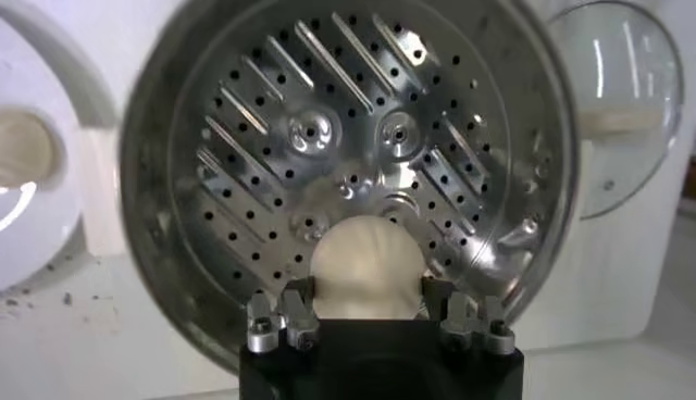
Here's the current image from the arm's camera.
depth from camera for the point at (299, 60)
A rough figure will do.
10 inches
Tell me: the steamer seen at (348, 130) or the white plate seen at (42, 235), which is nearer the camera?
the steamer
Find which of the point at (657, 124) and the point at (79, 261) lies farther from the camera.
the point at (657, 124)
Determine whether the point at (638, 220) is positioned farther from the camera than the point at (100, 374).
yep
